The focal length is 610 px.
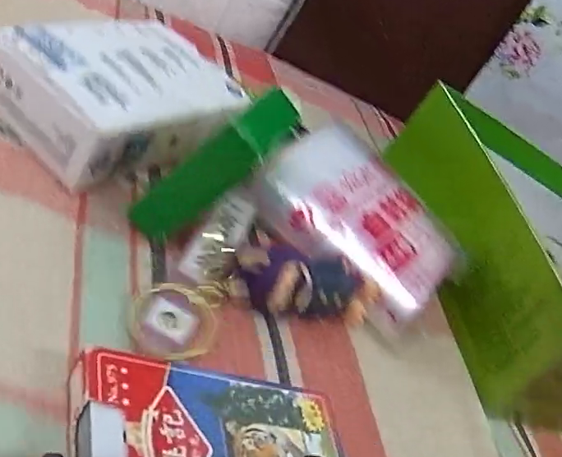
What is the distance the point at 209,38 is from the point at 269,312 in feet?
0.874

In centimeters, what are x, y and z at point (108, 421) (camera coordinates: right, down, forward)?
(-4.2, 4.7, 14.0)

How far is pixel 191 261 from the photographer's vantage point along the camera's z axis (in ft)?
0.723

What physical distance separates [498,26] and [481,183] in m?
0.242

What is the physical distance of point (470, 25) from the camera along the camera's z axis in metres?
0.492

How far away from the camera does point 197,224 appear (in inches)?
9.27

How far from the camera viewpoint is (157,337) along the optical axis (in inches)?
7.88

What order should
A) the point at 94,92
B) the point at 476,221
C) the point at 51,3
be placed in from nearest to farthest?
the point at 94,92
the point at 476,221
the point at 51,3

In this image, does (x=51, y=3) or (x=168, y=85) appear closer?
(x=168, y=85)

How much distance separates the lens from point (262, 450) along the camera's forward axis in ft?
0.518

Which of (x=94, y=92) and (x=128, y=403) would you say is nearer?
(x=128, y=403)

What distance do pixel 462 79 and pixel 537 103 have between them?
0.090 metres

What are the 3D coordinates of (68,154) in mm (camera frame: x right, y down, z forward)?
(-79, -30, 222)

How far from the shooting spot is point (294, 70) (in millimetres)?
480

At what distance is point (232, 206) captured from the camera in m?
0.244

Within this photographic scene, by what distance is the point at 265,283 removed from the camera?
232 millimetres

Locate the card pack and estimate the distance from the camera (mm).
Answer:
(206,445), 150 mm

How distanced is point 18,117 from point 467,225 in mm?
232
